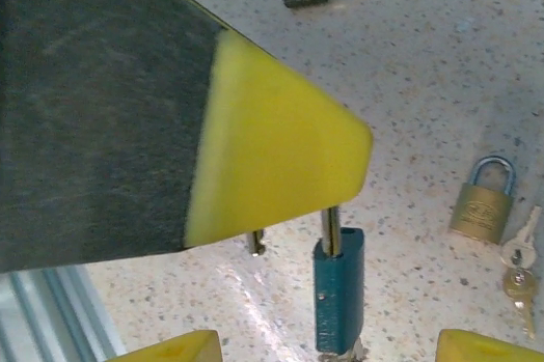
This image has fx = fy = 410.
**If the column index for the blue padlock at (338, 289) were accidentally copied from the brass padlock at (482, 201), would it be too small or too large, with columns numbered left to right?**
too large

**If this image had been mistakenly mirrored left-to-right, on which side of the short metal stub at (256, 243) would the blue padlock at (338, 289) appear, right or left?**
left

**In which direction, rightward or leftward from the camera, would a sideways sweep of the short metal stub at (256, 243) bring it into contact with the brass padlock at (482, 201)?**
rightward

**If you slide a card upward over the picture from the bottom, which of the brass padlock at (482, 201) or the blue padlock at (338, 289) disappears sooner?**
the blue padlock

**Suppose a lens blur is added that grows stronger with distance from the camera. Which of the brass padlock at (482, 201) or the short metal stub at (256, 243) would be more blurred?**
the brass padlock

